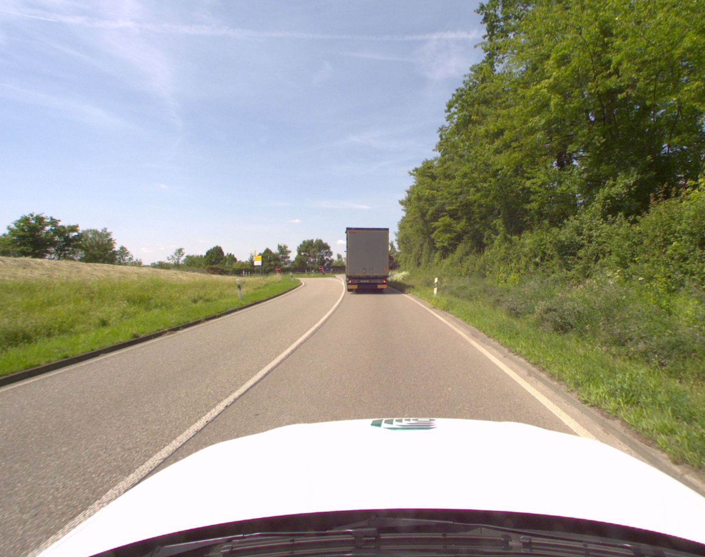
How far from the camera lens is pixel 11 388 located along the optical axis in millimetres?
6087

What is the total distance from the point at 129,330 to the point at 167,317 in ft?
7.40

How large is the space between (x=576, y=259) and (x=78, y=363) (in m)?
11.7

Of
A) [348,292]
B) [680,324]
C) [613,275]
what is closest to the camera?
[680,324]

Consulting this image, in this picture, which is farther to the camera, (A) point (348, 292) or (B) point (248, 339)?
(A) point (348, 292)

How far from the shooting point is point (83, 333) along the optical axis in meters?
9.49

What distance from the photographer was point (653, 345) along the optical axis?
16.6ft

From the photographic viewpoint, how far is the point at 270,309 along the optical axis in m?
16.4

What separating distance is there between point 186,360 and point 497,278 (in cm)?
1316

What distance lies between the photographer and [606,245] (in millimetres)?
9618

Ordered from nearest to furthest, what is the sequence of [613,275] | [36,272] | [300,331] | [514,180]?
[613,275], [300,331], [36,272], [514,180]

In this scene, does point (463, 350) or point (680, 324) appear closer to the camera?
point (680, 324)

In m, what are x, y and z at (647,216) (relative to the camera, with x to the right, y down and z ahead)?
(6.97, -1.44, 8.51)

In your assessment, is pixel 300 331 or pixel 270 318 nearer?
pixel 300 331

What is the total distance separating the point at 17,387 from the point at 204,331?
4834 mm

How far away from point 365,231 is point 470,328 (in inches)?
579

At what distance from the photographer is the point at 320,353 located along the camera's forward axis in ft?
24.1

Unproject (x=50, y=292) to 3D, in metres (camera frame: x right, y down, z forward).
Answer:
(-8.74, 0.40, 12.83)

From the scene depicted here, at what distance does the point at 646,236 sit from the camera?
8221mm

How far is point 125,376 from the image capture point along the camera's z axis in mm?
6386

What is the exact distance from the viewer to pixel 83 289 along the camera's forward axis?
1394cm

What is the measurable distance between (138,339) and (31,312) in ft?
8.94

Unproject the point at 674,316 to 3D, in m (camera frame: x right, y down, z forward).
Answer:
(4.53, 0.53, 5.05)
